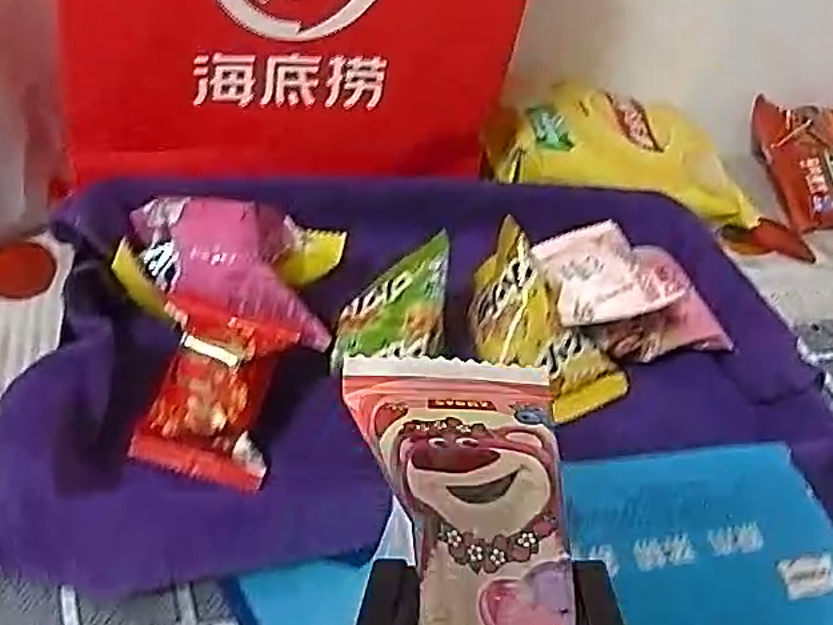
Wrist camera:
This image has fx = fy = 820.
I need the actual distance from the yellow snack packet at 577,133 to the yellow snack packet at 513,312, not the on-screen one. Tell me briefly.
I'd say 191 millimeters.

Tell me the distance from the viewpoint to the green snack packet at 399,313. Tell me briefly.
It's roughly 328 millimeters from the lens.

